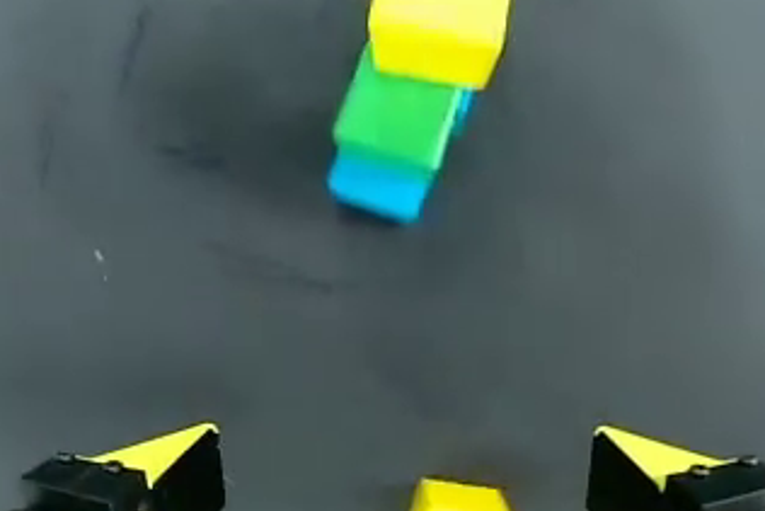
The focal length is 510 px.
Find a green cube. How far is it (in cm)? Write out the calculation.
Pixel: (393, 117)
Edges: (348, 97), (450, 126)
Apparent size = sqrt((450 - 348)^2 + (126 - 97)^2) = 106 px
True size: about 2.9 cm
Distance from the camera = focal length * true size / apparent size = 510 * 2.9 / 106 = 14.0 cm
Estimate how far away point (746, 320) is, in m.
0.193
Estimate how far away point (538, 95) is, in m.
0.194
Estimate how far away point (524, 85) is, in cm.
19.4
